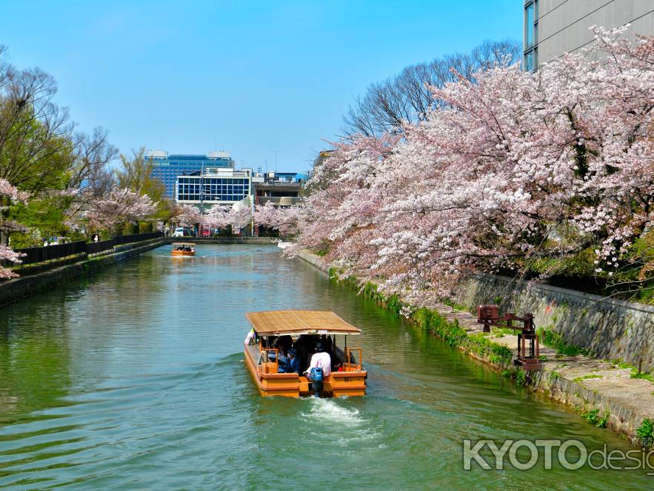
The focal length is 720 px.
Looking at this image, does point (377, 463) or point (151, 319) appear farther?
point (151, 319)

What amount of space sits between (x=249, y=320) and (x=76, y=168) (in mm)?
43776

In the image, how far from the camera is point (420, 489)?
1093cm

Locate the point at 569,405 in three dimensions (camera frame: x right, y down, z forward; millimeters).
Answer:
(4896, 3234, 14487)

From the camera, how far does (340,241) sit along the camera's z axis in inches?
1882

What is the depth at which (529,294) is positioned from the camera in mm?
21296

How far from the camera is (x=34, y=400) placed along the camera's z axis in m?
15.9

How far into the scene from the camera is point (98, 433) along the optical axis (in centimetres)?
1359

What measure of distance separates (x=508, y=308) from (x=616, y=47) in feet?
29.6

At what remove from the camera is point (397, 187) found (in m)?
31.3

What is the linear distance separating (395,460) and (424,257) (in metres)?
8.46

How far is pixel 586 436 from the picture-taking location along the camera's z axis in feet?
42.4

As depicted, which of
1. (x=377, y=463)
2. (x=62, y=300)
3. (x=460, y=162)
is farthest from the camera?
(x=62, y=300)

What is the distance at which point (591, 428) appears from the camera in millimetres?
13276

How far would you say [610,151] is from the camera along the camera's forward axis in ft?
53.1

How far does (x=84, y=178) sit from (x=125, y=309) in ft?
107

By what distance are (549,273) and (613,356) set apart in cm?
433

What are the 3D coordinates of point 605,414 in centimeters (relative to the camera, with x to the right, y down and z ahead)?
(507, 307, 1310)

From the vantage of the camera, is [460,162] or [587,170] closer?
[587,170]

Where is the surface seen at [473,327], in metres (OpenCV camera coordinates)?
(4.52, 2.52, 22.22)

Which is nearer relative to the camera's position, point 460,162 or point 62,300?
point 460,162

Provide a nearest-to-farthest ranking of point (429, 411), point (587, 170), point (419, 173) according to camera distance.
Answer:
point (429, 411), point (587, 170), point (419, 173)

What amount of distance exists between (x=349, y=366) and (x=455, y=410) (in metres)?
2.52
